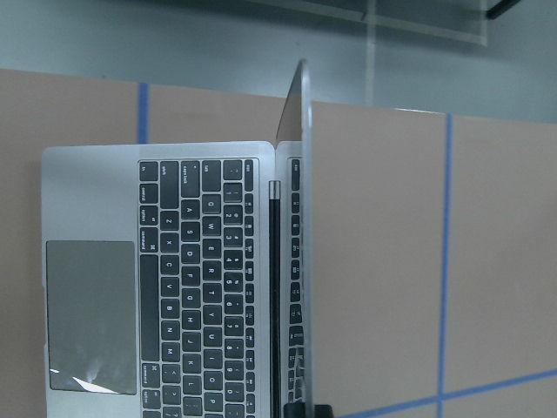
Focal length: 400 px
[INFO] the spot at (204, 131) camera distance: 43.4 cm
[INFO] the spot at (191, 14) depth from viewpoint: 125.0 cm
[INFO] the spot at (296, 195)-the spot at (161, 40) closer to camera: The spot at (296, 195)
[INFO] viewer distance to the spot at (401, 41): 153.5 cm
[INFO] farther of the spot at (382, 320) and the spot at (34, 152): The spot at (382, 320)
